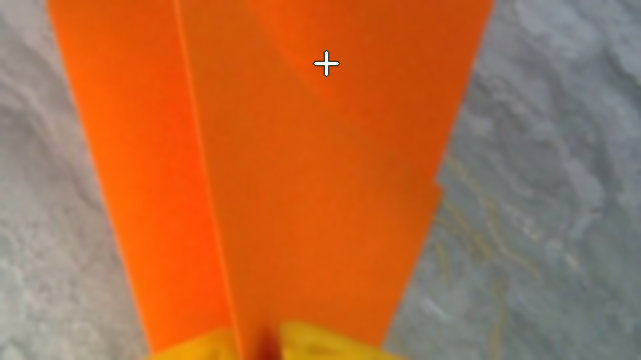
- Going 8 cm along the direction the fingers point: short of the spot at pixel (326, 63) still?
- no
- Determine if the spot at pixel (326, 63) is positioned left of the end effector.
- no
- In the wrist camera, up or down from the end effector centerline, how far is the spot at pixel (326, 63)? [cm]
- 3.6 cm up
